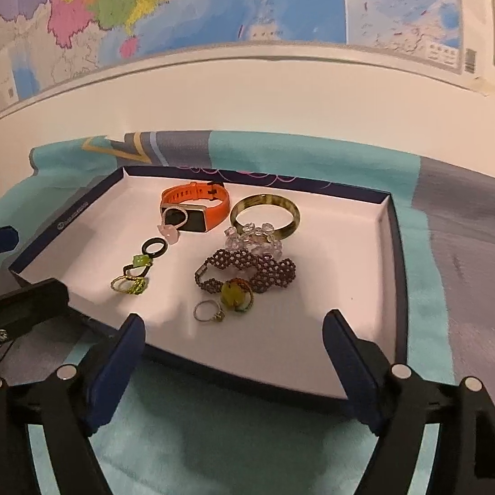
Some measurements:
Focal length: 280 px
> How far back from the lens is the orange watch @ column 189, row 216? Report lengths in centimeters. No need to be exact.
24 cm
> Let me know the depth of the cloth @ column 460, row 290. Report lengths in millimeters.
165 mm
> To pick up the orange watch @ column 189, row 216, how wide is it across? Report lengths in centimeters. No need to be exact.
6 cm
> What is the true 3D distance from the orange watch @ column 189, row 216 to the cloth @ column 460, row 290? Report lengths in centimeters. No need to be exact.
24 cm
